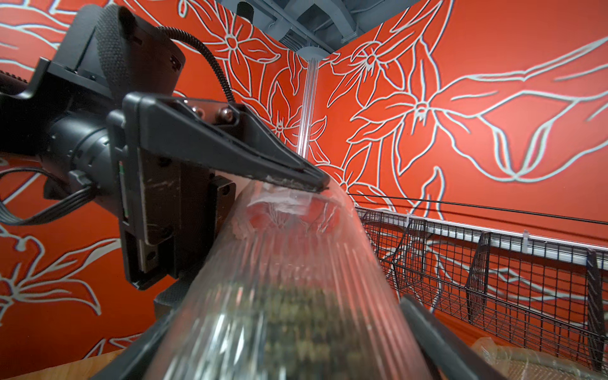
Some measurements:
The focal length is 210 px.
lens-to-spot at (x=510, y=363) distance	9 inches
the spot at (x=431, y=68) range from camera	21 inches
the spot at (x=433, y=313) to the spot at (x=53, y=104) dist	26 inches
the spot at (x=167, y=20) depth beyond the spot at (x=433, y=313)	4 inches
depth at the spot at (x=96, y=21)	6 inches
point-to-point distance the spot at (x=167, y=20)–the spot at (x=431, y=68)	28 inches
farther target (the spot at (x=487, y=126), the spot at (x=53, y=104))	the spot at (x=487, y=126)
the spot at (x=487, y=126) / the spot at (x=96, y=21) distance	23 inches
